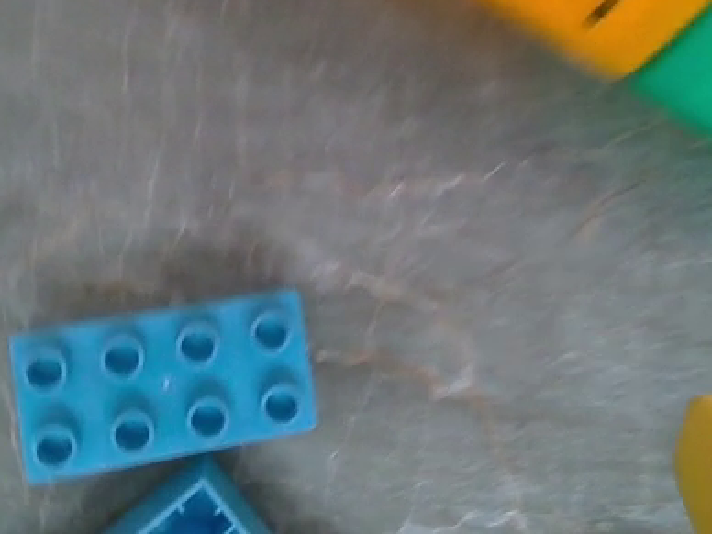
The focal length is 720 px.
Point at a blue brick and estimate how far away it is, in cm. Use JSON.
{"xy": [144, 388], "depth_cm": 15.6}
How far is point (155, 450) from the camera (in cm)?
15.5
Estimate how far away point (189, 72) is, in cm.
18.3
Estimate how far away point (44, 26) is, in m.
0.179
